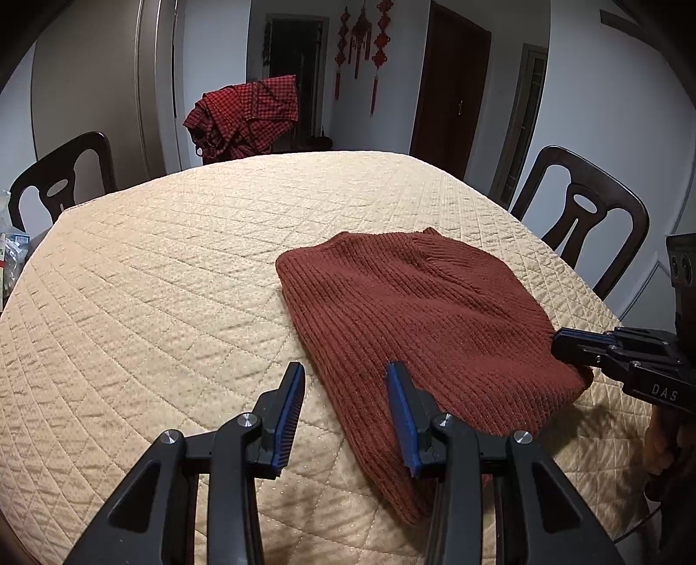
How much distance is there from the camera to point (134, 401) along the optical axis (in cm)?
13.0

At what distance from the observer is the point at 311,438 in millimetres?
135

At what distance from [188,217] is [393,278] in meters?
0.284

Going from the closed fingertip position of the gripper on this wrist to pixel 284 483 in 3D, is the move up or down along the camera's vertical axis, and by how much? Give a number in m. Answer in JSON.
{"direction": "down", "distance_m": 0.062}

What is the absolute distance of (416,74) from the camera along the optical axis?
1.618 m

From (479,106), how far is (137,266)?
3160 millimetres

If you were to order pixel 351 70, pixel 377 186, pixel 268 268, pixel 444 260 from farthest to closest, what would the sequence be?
1. pixel 351 70
2. pixel 377 186
3. pixel 268 268
4. pixel 444 260

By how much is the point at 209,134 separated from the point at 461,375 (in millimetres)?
1104

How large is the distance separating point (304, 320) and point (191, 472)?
0.117 meters

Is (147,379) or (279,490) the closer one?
(279,490)

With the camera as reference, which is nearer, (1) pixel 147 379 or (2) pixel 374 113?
(1) pixel 147 379

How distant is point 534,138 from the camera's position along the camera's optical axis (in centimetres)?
93.9

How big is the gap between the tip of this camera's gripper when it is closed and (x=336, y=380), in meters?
0.013

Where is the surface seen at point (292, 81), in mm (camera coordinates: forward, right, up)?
(786, -202, 860)

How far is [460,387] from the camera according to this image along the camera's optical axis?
0.390ft

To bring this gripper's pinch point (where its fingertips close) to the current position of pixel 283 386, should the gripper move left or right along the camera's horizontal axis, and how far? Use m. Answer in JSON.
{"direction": "left", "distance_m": 0.023}

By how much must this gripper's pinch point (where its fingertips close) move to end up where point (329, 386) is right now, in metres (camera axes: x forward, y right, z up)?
(0.010, -0.007, -0.013)

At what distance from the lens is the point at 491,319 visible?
0.158 meters

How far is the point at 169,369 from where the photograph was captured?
15.4 centimetres

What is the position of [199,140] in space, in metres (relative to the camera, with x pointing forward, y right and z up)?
(0.801, -0.559, 0.617)

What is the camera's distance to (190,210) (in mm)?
316

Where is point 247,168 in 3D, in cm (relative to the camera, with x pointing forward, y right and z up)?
(44.0, -18.0, 24.5)

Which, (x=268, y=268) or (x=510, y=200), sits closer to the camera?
(x=268, y=268)

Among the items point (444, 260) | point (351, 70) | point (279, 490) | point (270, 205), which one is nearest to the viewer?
point (279, 490)

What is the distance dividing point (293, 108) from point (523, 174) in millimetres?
1217

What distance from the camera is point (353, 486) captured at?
0.379 feet

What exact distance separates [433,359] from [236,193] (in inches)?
14.08
